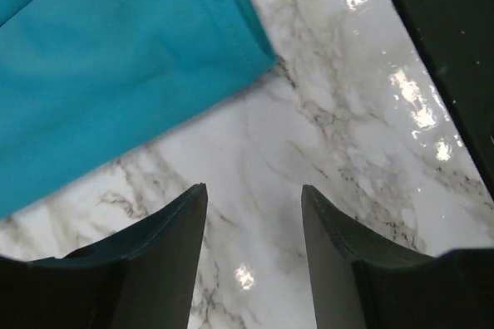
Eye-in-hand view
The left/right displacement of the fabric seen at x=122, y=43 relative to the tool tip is 3.1 in to the left.
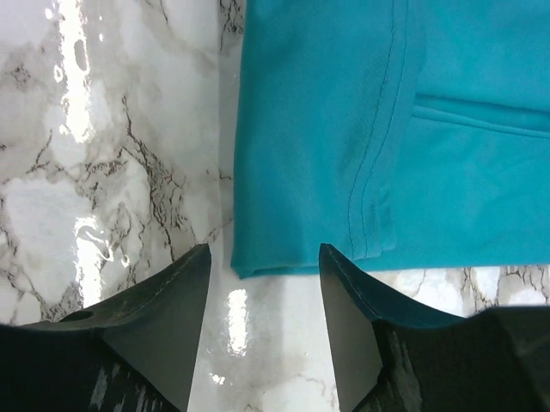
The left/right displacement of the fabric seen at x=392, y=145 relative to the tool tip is 2.7 in to the right.
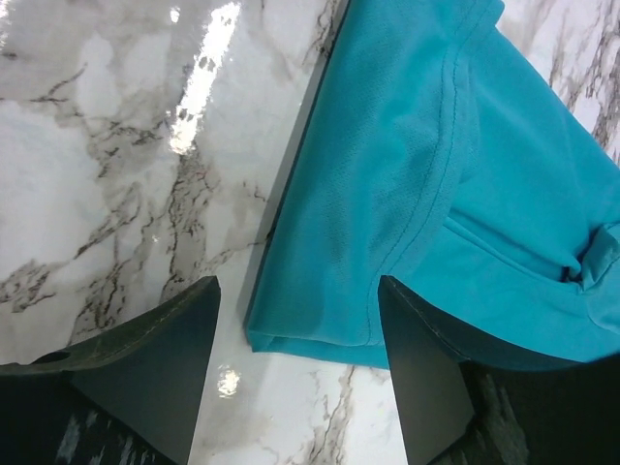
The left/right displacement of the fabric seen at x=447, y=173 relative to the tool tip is 2.8 in to the right.
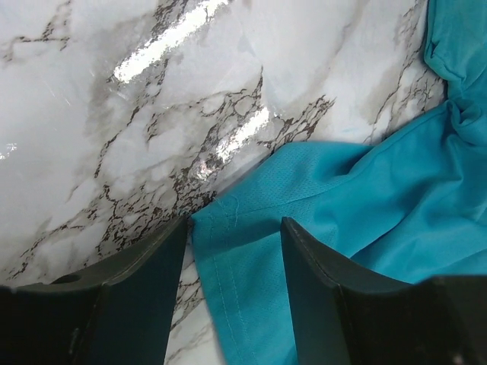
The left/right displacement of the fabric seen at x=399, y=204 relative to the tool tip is 4.9 in to the right.
